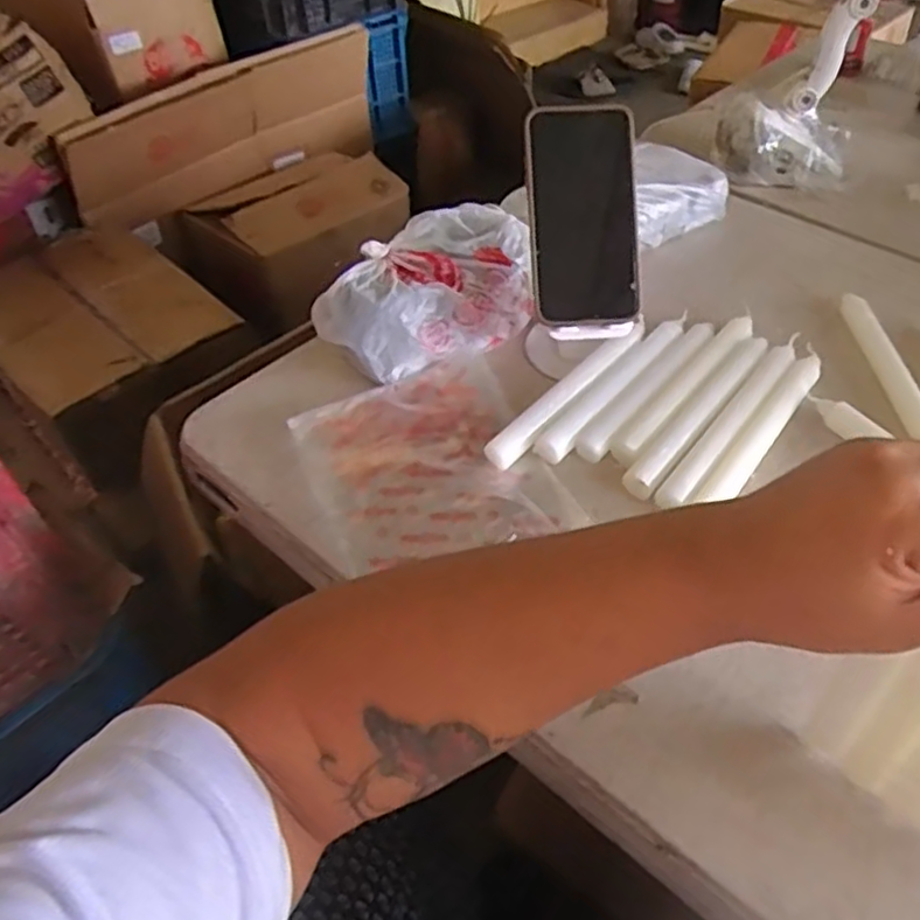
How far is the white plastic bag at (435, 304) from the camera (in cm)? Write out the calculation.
Endpoints: (312, 323), (529, 247)
True size ≈ 18.8 cm
Size in the image = √((529 - 312)² + (323 - 247)²) = 230 px
Focal length ≈ 770 px
Depth = focal length · true size / size in the image = 770 · 18.8 / 230 = 62.9 cm
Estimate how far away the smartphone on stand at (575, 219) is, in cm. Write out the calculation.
Endpoints: (577, 105), (587, 330)
True size ≈ 16.9 cm
Size in the image = √((587 - 577)² + (330 - 105)²) = 225 px
Depth = focal length · true size / size in the image = 770 · 16.9 / 225 = 57.8 cm
